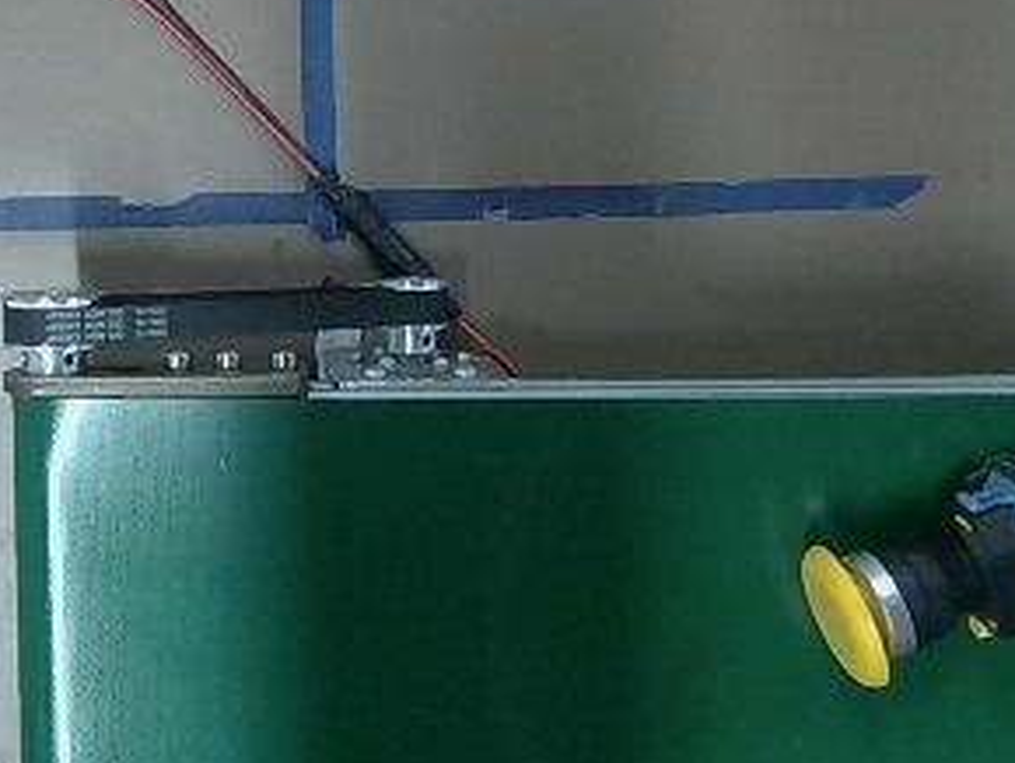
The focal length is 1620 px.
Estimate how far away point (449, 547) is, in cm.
43.7
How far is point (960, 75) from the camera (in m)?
0.498
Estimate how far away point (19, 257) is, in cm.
50.2
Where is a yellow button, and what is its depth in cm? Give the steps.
Pixel: (841, 603)
Edge pixels: (811, 547), (882, 687)
Apparent span = sqrt((882 - 811)^2 + (687 - 547)^2) = 157 px
Real span ≈ 4.1 cm
Depth = focal length * real span / apparent span = 1620 * 4.1 / 157 = 42.3 cm
